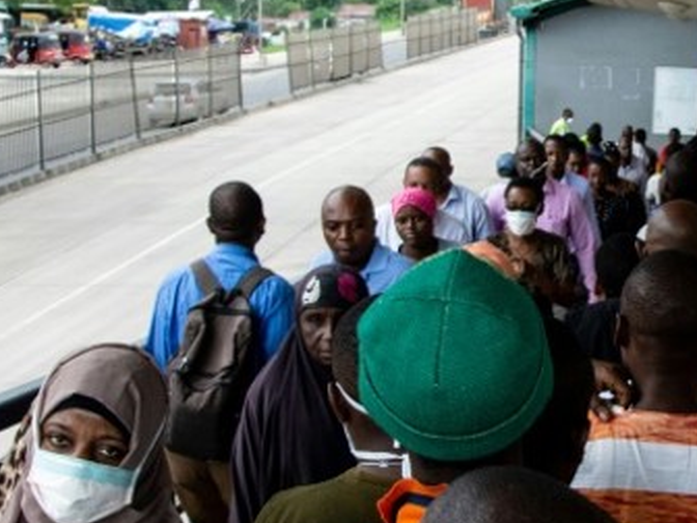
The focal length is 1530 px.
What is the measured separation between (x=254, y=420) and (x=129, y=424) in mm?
1177

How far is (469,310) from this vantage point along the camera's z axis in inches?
92.0

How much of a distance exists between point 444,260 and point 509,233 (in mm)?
5309

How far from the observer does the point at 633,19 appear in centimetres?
2843

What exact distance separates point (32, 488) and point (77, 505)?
0.12 metres

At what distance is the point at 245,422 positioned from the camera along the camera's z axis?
4.42 m

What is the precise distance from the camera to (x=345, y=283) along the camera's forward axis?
473 cm

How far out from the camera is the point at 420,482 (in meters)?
2.34

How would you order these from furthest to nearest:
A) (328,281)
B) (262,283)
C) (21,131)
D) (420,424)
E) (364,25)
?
(364,25) → (21,131) → (262,283) → (328,281) → (420,424)

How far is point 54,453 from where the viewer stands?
10.4 feet

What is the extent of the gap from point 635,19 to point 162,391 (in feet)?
85.7

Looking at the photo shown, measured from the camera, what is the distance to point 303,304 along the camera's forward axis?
4691 mm

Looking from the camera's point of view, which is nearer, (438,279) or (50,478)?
(438,279)

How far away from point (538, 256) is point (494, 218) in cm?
214

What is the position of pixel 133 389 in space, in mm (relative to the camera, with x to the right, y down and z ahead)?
(-447, 268, 3274)

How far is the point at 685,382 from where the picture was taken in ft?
10.5

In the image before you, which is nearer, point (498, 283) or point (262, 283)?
point (498, 283)

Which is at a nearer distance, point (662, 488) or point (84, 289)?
point (662, 488)

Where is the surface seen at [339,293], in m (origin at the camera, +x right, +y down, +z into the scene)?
(-0.03, 0.10, 4.66)

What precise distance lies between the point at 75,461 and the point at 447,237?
18.8 ft

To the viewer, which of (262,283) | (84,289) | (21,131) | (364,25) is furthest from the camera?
(364,25)

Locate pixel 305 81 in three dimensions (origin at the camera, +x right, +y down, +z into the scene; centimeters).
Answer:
(-144, -620, 5368)

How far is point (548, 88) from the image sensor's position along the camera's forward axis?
95.6 ft
